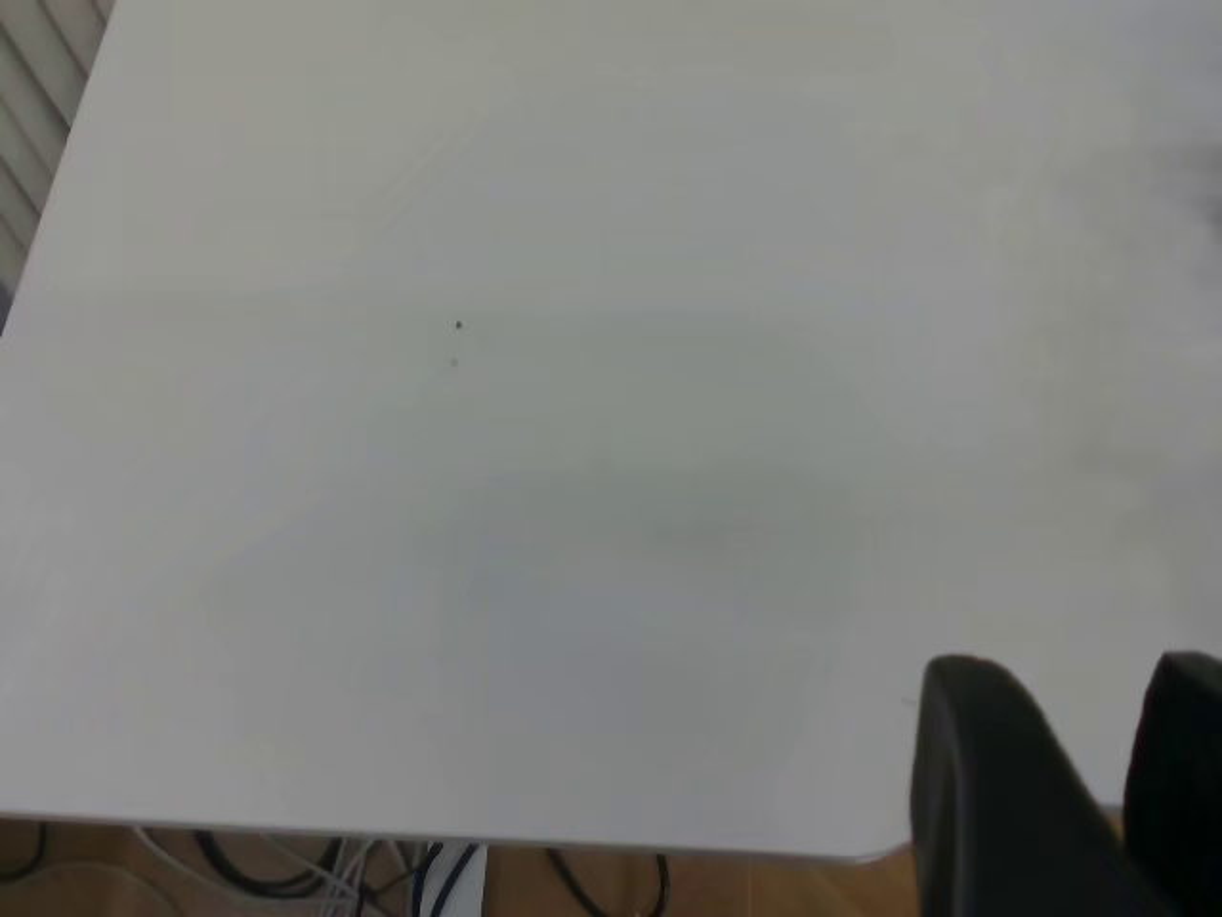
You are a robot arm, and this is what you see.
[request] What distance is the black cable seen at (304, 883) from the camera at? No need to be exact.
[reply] Along the camera's viewing axis, the black cable seen at (304, 883) is 122 centimetres out.
